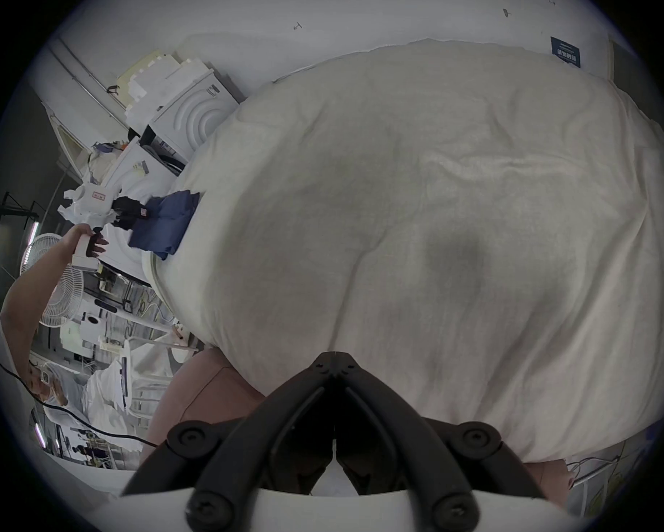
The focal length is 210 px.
Query: What is the distance between the surface at x=436, y=154 and the surface at x=254, y=125, measured point to point?
Result: 520 millimeters
Query: What is the distance between the surface at x=469, y=196 and the surface at x=195, y=309, measured point to point?
Result: 384 millimeters
Query: What is the distance between the surface at x=231, y=157 and the surface at x=308, y=228, measured point to point?
Result: 395 millimeters
